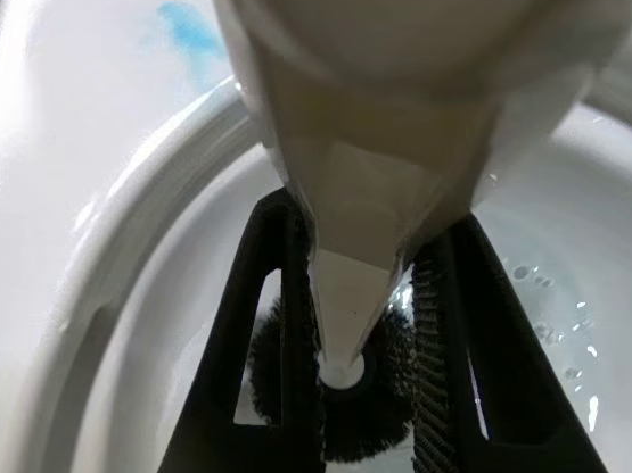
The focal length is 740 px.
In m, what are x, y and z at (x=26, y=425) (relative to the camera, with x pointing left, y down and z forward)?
(0.093, 0.060, 0.229)

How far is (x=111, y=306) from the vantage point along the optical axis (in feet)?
0.908

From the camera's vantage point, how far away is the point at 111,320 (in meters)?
0.284

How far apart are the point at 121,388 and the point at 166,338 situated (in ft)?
0.104

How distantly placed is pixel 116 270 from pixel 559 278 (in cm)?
23.2

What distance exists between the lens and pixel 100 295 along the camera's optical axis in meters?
0.255

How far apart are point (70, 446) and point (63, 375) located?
0.041 m

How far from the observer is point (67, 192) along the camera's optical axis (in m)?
0.233

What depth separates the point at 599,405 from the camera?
364 mm

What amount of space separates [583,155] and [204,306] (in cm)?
17.8

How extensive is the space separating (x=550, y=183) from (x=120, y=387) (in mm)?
209

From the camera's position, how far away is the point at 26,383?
228 millimetres

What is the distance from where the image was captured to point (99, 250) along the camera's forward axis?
9.26 inches

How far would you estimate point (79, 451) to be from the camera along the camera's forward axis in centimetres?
28.0

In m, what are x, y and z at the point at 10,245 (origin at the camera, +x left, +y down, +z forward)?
(0.099, 0.003, 0.231)

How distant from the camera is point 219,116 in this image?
245 mm

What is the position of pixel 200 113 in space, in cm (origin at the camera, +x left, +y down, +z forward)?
(3.8, -4.1, 23.9)
